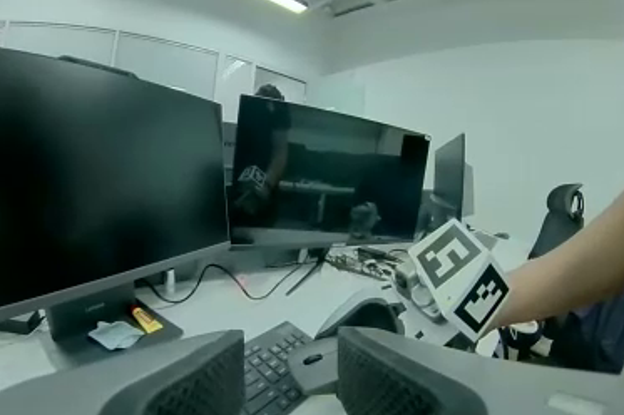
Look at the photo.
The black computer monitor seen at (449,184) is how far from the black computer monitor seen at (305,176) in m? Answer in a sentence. Going straight from the black computer monitor seen at (305,176) to the black computer monitor seen at (449,184) covers 0.553 m.
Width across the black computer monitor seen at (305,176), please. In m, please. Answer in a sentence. The true width of the black computer monitor seen at (305,176) is 0.362 m.
